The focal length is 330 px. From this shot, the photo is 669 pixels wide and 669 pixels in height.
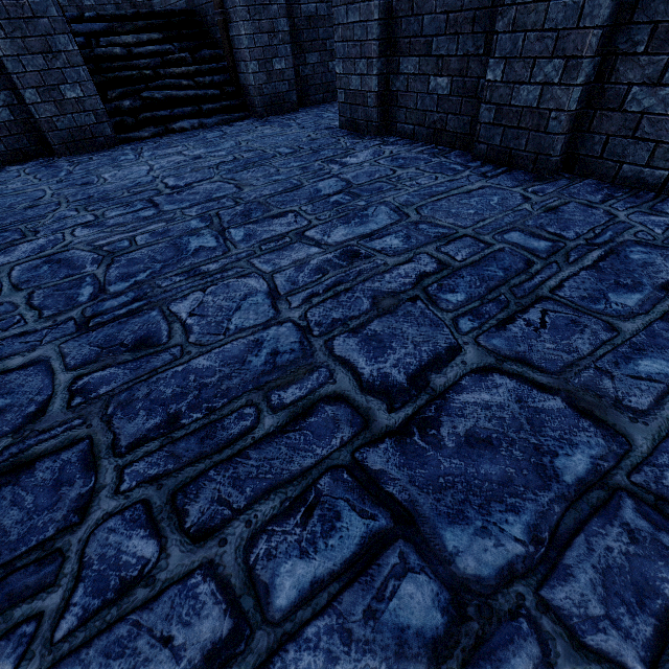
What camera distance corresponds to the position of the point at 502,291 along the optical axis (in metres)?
2.05

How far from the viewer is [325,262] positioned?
2.45m

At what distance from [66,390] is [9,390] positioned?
315 mm

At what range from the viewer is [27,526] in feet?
3.99

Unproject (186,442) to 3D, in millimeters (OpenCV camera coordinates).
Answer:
(-629, 460, 1423)

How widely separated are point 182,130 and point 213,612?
7755 mm

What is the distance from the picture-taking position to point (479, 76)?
3.73 metres

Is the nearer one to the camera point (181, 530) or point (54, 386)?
point (181, 530)

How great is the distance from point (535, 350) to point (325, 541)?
1.32 metres

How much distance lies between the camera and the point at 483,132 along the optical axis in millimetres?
3748

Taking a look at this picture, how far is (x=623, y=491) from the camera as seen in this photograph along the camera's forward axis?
1.16 metres

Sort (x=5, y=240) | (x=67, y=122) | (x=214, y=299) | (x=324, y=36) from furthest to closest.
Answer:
(x=324, y=36) → (x=67, y=122) → (x=5, y=240) → (x=214, y=299)

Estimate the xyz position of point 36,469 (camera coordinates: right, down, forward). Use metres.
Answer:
(-1.23, 0.56, 1.38)

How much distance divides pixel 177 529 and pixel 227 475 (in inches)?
9.1

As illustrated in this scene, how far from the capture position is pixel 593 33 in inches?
106

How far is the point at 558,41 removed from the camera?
2.88 meters

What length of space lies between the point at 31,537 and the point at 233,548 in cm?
74

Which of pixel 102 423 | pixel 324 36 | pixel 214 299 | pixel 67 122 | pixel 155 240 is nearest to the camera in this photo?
pixel 102 423

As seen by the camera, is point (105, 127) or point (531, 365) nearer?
point (531, 365)

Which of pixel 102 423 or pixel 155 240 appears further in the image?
pixel 155 240

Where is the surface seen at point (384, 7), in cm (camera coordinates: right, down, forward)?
(63, -416, 426)

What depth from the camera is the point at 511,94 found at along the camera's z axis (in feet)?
11.0

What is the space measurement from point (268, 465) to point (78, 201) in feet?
14.0
